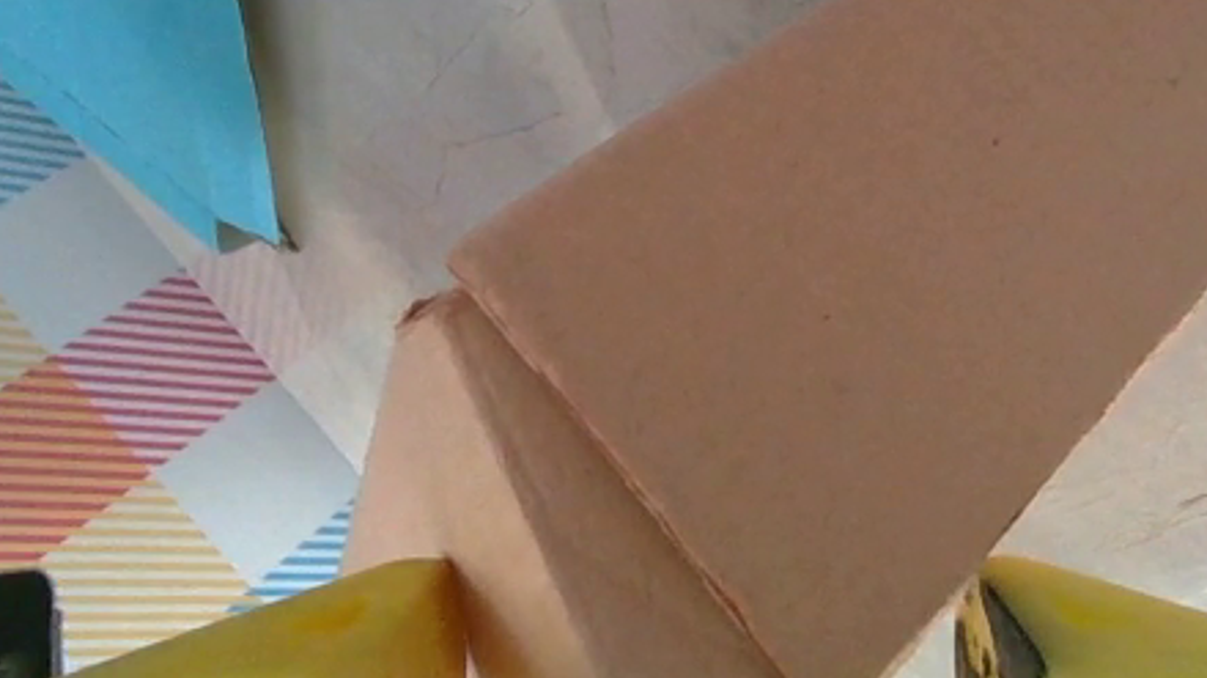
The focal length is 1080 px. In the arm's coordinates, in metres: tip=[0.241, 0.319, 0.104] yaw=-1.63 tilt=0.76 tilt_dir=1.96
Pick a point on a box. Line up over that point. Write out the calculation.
Box: at (898, 339)
Where the gripper would land: (709, 610)
Gap right in the picture ≈ 0.005 m
Gap up in the picture ≈ 0.023 m
Picture right, in the arm's axes = (cos(yaw), sin(yaw)) = (cos(-1.63), sin(-1.63)) = (-0.059, -0.998)
Picture up, in the arm's axes = (-sin(yaw), cos(yaw)) = (0.998, -0.059)
Move = gap right × picture right + gap up × picture up = 0.005 × (-0.059, -0.998) + 0.023 × (0.998, -0.059) = (0.023, -0.006) m
Goal = tip + move = (0.241, 0.319) + (0.023, -0.006) = (0.264, 0.313) m
Distance to move = √(0.023² + (-0.006)²) = 0.024 m
Lined up before moving (within 0.02 m)? 0.024 ≥ 0.02, so no
